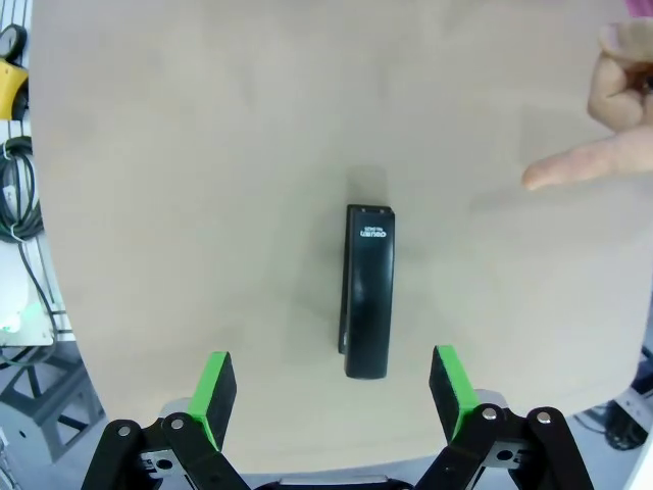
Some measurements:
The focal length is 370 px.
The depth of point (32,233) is 37.4 centimetres.
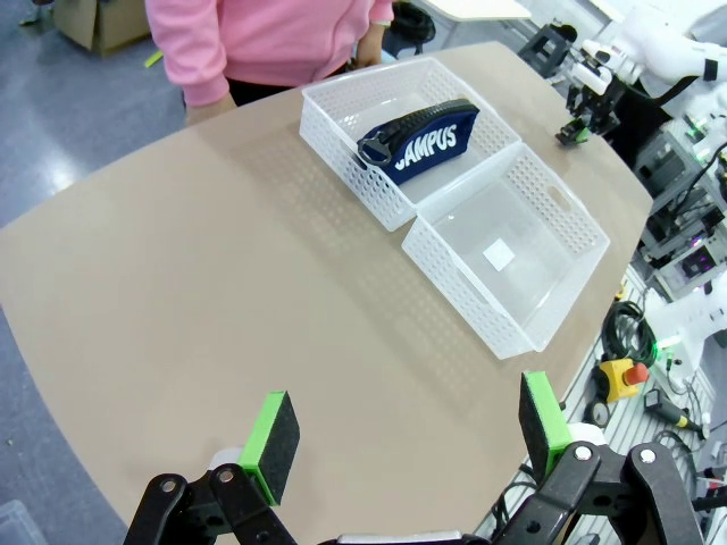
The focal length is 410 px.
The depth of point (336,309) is 45.1 centimetres.
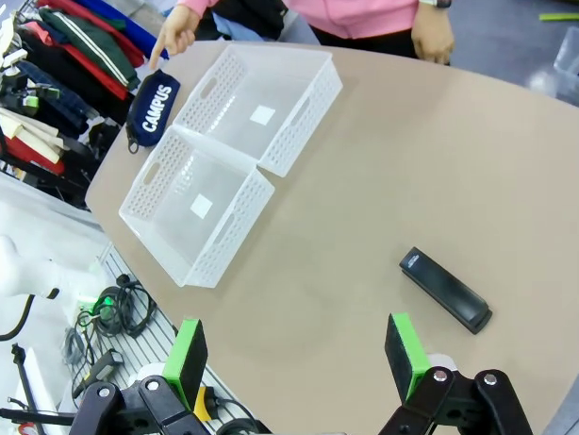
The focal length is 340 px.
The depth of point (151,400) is 8.3 centimetres.
